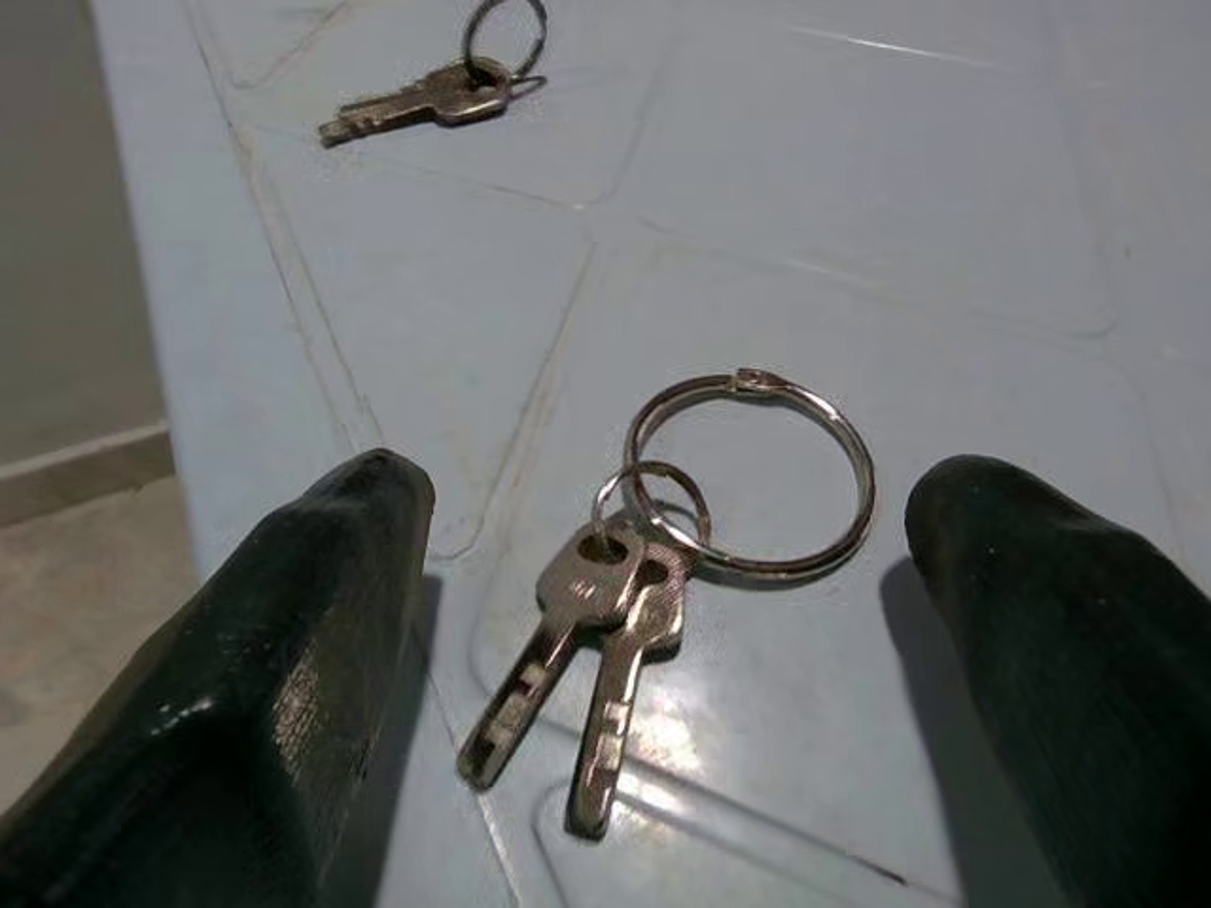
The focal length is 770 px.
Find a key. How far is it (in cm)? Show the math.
Location: (587, 587)
Endpoints: (461, 747), (635, 532)
Span in the image = √((635 - 461)² + (747 - 532)²) = 277 px
True span ≈ 3.8 cm
Distance from the camera = focal length × true span / span in the image = 770 × 3.8 / 277 = 10.6 cm
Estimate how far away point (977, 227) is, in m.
0.163
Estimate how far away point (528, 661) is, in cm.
10.2
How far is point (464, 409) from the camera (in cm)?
13.1
